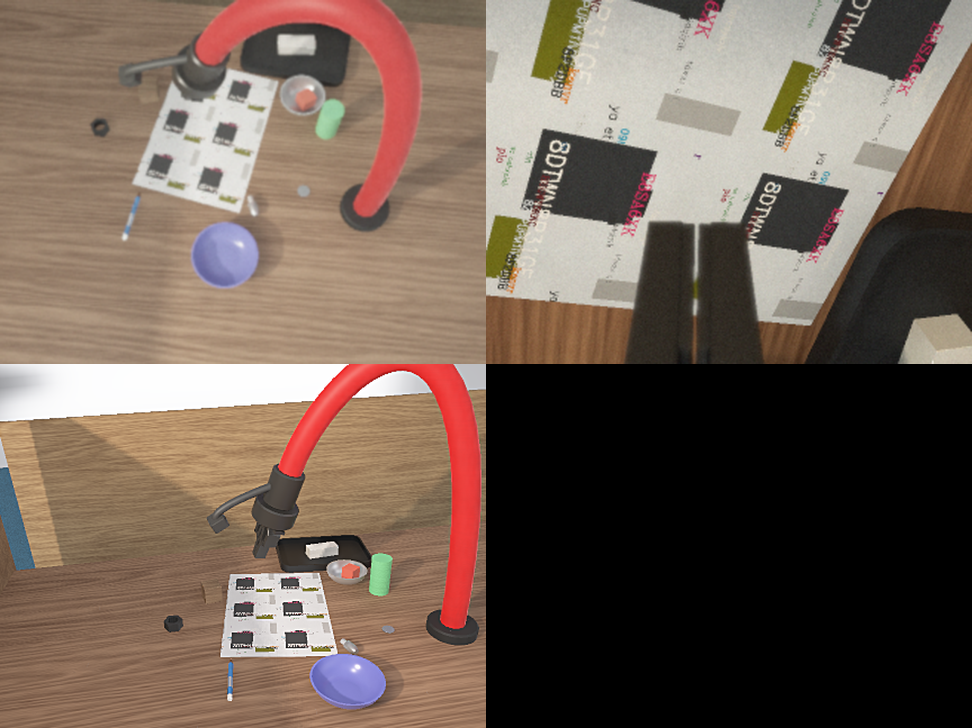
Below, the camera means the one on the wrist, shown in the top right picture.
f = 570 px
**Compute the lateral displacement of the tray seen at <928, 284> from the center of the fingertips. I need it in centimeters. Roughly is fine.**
right: 13 cm

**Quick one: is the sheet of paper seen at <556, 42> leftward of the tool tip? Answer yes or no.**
yes

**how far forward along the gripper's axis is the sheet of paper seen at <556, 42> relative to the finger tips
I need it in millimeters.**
115 mm

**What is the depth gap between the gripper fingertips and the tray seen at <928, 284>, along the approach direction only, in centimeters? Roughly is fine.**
11 cm

